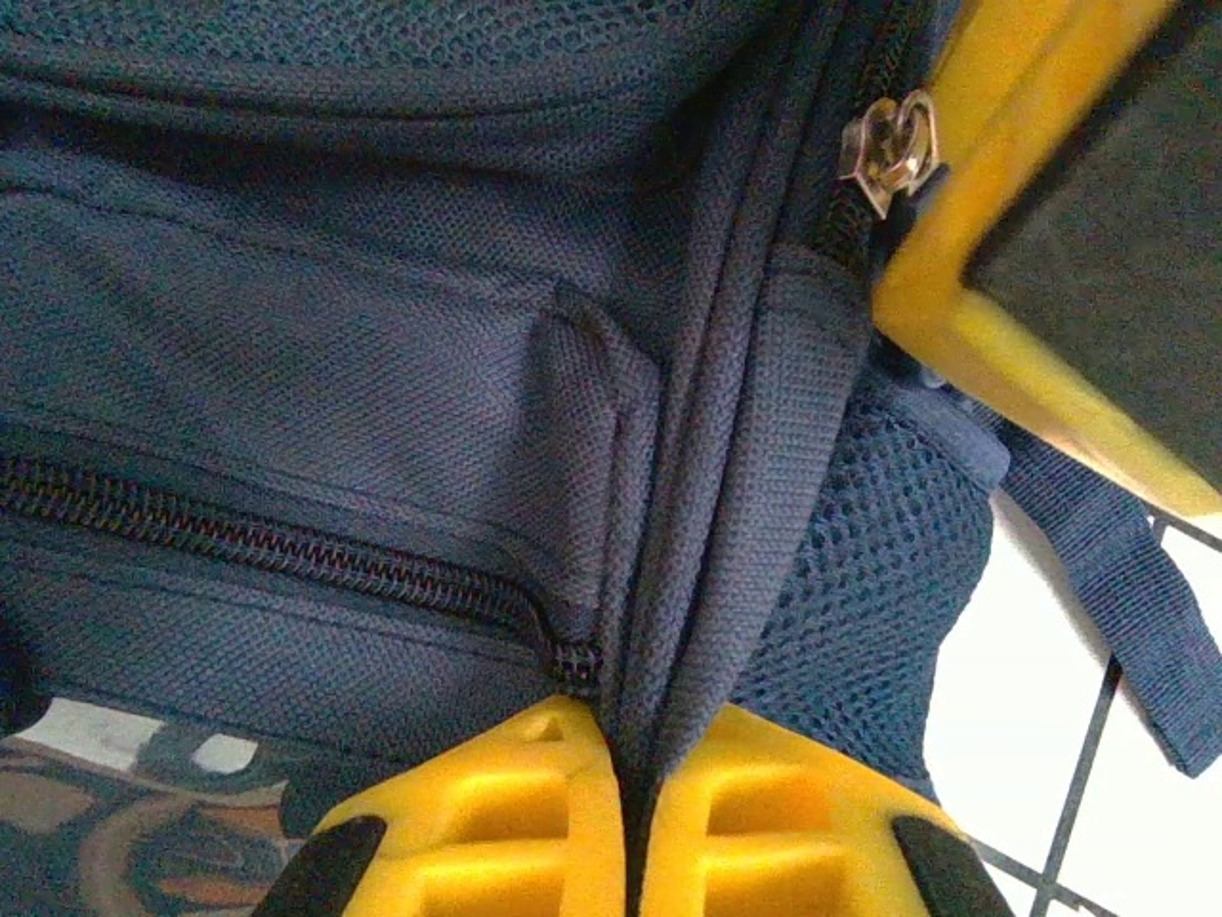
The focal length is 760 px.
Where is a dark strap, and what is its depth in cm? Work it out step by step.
Position in the image: (1131, 587)
Edge pixels: (1085, 607), (1167, 557)
Apparent span = √((1167 - 1085)² + (607 - 557)²) = 96 px
Physical span ≈ 2.3 cm
Distance from the camera = focal length · physical span / apparent span = 760 · 2.3 / 96 = 18.2 cm
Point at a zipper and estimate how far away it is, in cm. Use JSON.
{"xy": [44, 491], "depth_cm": 9.4}
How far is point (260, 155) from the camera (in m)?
0.094
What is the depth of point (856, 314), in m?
0.078
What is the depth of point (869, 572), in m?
0.090
